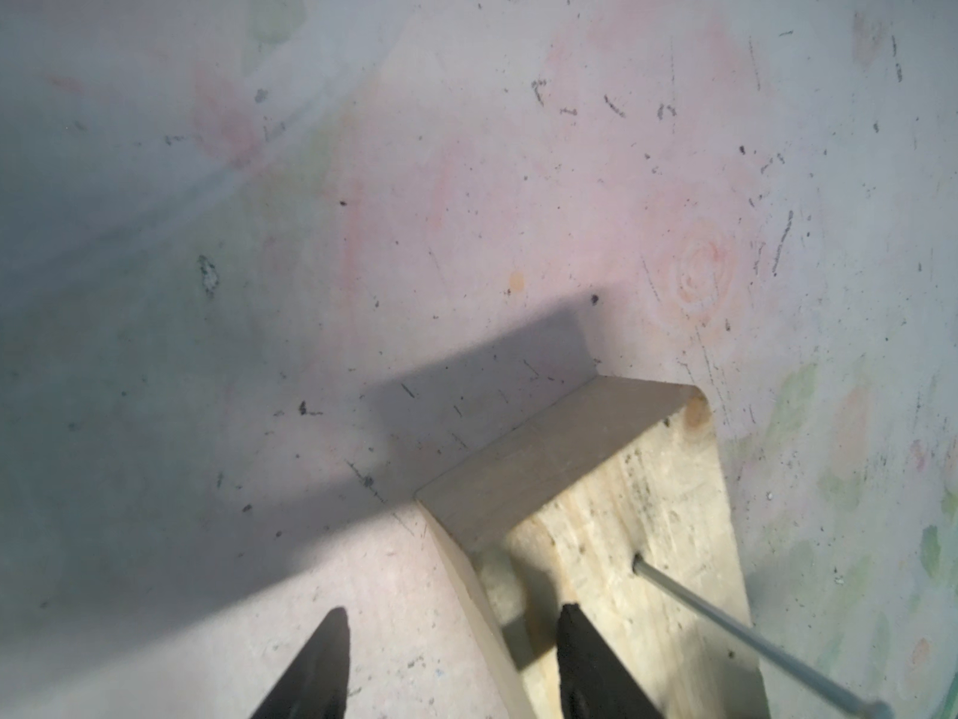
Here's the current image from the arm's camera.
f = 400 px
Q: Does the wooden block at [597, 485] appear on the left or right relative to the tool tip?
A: Right
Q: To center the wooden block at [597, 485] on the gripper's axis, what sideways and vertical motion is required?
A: 0.035 m to the right; 0.025 m up
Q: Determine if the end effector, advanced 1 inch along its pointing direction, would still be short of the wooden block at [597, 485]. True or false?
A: False
